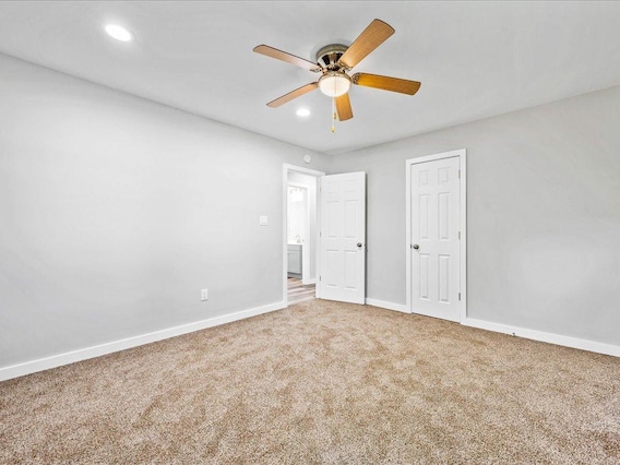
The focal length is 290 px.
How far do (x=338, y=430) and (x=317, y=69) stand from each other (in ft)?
7.55

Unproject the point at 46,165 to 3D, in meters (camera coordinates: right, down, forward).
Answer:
(-2.17, -0.55, 2.45)

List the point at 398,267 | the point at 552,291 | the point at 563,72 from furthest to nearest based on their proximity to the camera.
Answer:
the point at 398,267 > the point at 552,291 > the point at 563,72

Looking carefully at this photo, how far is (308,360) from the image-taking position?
2540 millimetres

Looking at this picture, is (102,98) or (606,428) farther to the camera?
(102,98)

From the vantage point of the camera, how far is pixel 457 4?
1.70m

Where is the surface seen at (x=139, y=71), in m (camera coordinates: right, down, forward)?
(-1.44, -1.36, 2.49)

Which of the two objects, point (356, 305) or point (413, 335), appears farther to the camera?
point (356, 305)

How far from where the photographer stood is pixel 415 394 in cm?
199

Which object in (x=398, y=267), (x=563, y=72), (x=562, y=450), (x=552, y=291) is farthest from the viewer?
(x=398, y=267)

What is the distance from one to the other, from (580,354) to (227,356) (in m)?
3.22

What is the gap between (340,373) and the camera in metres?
2.30

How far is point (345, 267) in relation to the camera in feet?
15.3

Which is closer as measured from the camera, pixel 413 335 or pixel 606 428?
pixel 606 428

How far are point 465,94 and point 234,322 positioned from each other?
3.57 metres

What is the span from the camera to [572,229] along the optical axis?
2.81 m

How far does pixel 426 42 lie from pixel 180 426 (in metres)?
2.94

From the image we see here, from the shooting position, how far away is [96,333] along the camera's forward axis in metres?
2.69

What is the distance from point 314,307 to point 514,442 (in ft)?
9.78

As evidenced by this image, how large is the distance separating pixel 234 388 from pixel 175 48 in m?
2.52

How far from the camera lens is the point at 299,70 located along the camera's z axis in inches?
94.7

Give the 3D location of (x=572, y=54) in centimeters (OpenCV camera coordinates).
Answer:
(196, -133, 213)

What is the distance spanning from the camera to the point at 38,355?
2409 millimetres
